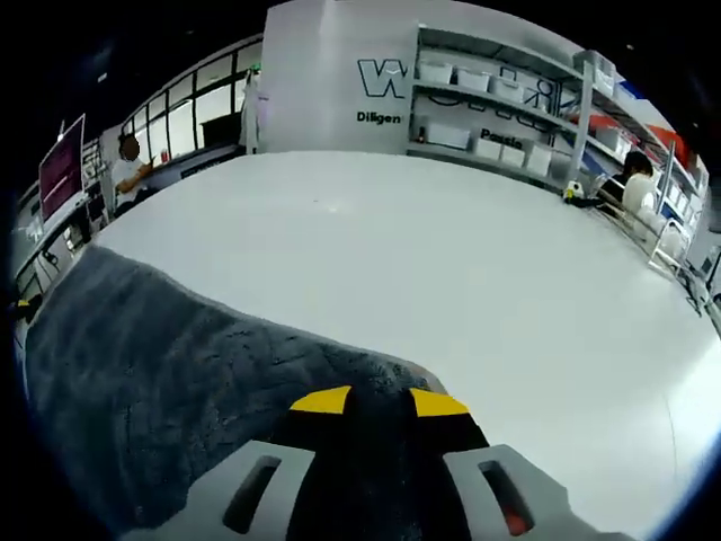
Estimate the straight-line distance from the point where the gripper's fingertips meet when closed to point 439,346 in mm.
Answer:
46

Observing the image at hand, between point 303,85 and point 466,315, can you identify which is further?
point 303,85

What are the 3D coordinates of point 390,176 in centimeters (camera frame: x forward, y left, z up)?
(51.8, -4.4, 24.5)

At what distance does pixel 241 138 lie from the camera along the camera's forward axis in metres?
1.876

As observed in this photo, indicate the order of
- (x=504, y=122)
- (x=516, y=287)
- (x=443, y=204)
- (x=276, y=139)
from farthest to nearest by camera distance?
(x=276, y=139) → (x=504, y=122) → (x=443, y=204) → (x=516, y=287)

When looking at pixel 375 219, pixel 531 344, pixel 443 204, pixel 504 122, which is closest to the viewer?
pixel 531 344

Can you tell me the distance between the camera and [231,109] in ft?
8.061

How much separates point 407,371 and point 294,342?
6.9cm

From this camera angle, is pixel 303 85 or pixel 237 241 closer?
pixel 237 241

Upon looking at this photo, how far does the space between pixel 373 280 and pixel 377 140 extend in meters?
2.424

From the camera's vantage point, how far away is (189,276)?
0.651 ft

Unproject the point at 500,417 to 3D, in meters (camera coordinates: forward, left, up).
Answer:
(0.111, -0.077, -0.081)

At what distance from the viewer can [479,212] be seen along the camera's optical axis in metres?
0.369

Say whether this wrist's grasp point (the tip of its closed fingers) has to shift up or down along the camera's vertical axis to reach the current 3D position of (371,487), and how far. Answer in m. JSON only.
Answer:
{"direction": "down", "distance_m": 0.031}

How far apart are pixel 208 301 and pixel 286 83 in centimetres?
268.2

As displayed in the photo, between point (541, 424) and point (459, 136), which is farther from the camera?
point (459, 136)

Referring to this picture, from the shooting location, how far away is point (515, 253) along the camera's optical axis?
26.7 centimetres

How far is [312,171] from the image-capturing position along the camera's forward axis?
53.8cm

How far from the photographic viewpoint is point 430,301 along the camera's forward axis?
0.190 meters

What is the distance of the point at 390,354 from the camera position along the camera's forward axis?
5.84 inches

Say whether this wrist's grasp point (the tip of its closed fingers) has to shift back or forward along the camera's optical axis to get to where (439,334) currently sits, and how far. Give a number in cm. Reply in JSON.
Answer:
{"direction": "forward", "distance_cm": 3.6}

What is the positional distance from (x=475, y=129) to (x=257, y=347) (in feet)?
8.384

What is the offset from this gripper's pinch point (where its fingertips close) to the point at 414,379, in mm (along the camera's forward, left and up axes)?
(-7, -12, 3)

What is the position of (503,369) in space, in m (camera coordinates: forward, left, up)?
(0.139, -0.090, -0.060)

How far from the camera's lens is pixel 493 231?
313mm

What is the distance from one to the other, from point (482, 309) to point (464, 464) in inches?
5.95

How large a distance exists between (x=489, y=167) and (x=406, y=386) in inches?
94.12
